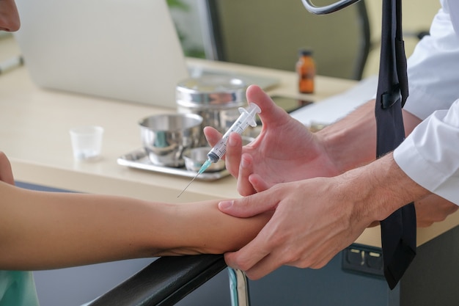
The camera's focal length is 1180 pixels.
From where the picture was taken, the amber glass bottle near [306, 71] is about 2.2 m away.
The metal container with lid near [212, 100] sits 1.8 m from the camera.
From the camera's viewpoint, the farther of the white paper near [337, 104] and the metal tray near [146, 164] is the white paper.
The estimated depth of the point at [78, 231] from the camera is 1.4 m.
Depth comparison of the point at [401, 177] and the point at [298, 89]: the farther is the point at [298, 89].
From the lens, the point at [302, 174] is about 1.7 m away.
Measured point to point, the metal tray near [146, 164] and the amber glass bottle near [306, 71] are 0.5 m apart.
